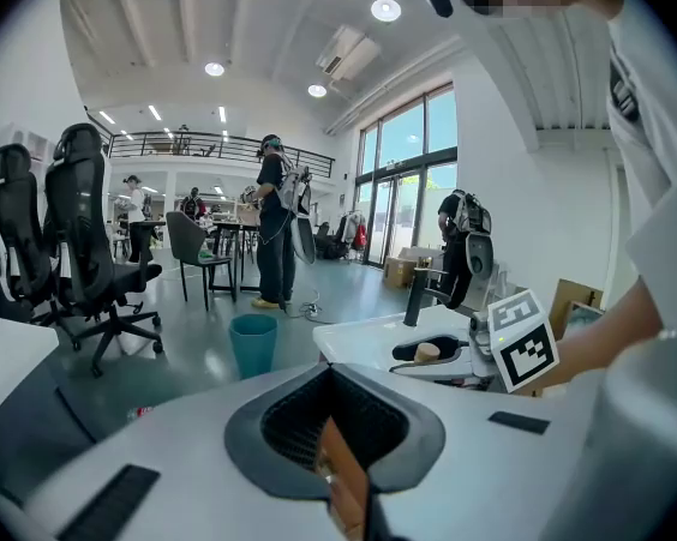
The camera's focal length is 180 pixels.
How far away from the viewer does the spot at pixel (405, 210) sit? Use a full sentence. -> From the lens, the spot at pixel (405, 210) is about 12.8 ft away.
Give the depth of the railed mezzanine seen at (217, 148) relative to the camera. Use a full sentence. -> Judging by eye, the railed mezzanine seen at (217, 148) is 14.3 ft from the camera.
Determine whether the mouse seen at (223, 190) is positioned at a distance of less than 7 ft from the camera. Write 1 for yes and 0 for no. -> I can't answer that: there isn't a mouse in the photo.
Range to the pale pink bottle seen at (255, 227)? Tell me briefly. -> I don't see a pale pink bottle.
Looking at this photo, is the spot at pixel (269, 246) or the spot at pixel (419, 242) farther from where the picture was taken? Use a full sentence. -> Comparing the spot at pixel (419, 242) and the spot at pixel (269, 246), the more distant object is the spot at pixel (419, 242).
